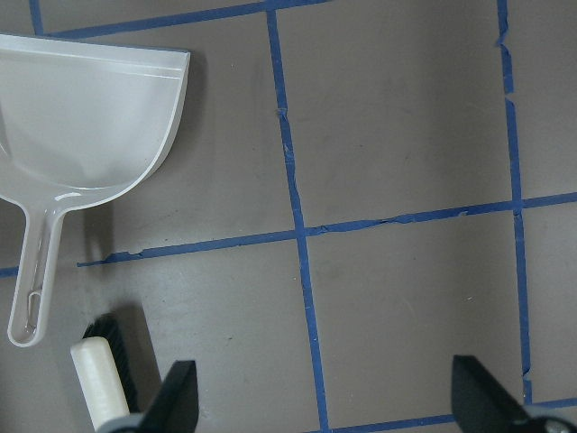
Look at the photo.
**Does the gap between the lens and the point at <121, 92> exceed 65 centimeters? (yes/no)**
no

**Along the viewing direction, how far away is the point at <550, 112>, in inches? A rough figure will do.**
approximately 17 inches

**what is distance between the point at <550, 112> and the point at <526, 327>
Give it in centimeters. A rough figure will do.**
approximately 23 centimeters

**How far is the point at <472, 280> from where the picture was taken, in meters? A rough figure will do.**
approximately 0.46 meters

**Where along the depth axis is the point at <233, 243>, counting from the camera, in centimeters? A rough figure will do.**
approximately 45 centimeters

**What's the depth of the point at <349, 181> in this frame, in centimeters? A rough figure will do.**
approximately 44 centimeters

